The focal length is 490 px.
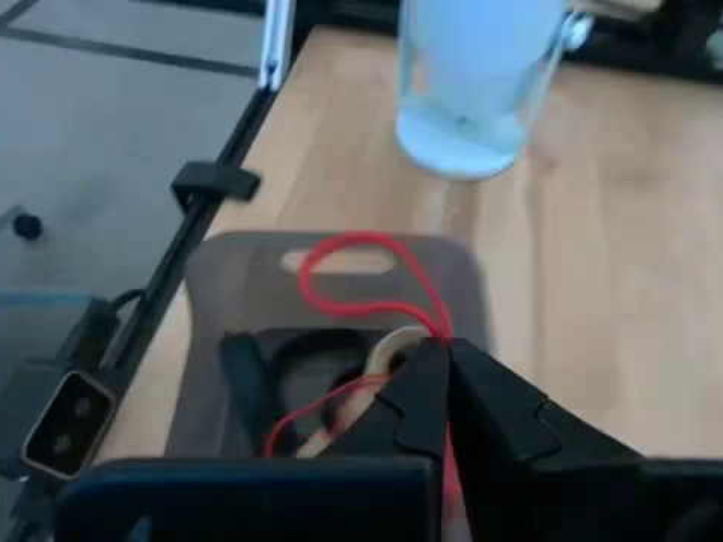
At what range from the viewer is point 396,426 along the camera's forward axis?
66 millimetres

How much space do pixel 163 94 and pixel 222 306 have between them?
1644 millimetres

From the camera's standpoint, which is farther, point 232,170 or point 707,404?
point 232,170

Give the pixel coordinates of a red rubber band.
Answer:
(365, 286)

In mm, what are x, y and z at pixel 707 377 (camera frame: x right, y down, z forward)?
(209, 64, 280)

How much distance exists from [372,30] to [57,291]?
107.3 centimetres

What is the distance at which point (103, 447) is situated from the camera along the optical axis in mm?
262

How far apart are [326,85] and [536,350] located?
297 millimetres

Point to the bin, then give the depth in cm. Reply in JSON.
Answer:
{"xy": [214, 303], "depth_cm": 30.9}

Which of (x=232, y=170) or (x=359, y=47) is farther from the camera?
(x=359, y=47)

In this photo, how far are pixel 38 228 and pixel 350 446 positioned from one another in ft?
5.104

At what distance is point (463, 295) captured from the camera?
312 millimetres

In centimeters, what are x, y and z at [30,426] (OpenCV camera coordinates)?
(-14.0, 6.6, 21.7)

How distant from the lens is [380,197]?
0.363 metres

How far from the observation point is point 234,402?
0.249 meters

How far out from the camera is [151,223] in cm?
139.1

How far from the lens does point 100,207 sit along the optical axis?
1417 millimetres

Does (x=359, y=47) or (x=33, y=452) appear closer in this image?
(x=33, y=452)

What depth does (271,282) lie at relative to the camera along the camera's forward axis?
31.6 cm
